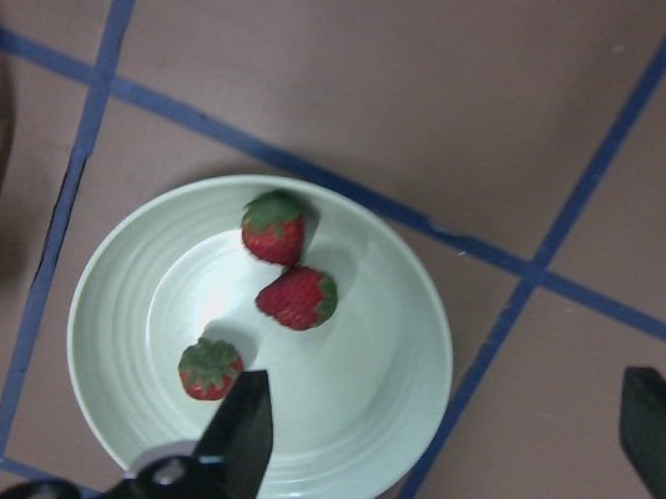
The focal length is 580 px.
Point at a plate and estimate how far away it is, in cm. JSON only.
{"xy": [361, 382], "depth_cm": 32.3}
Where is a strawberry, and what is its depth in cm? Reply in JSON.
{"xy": [302, 298], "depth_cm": 28.4}
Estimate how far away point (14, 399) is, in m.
0.337
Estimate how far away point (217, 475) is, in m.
0.108
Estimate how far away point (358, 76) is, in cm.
27.8
